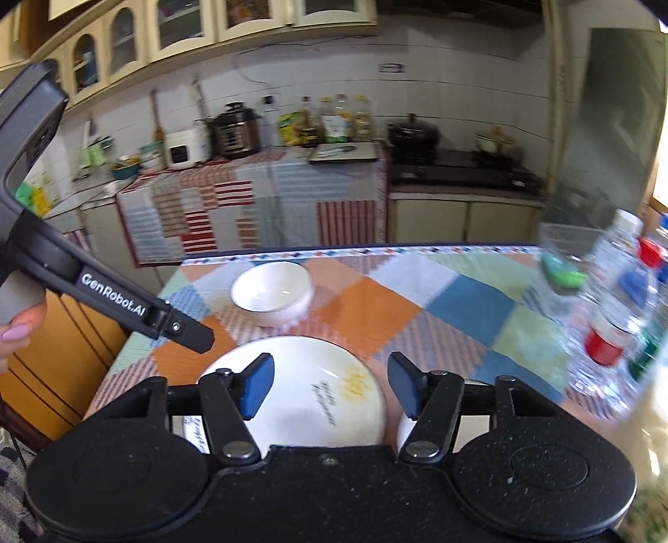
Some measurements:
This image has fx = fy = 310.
Which one's nearer, the spot at pixel 122,210 or the spot at pixel 181,289? Answer: spot at pixel 181,289
How far is the spot at pixel 364,146 from me, looking through this camera, in cm? Answer: 127.4
Quick sanity check: the spot at pixel 445,316 more than 92 cm out from the camera? Answer: No
Please determine whether the spot at pixel 451,500 is closer to the camera than the spot at pixel 499,136. Answer: Yes
Camera distance of the spot at pixel 132,69, in cm? Answer: 99.3
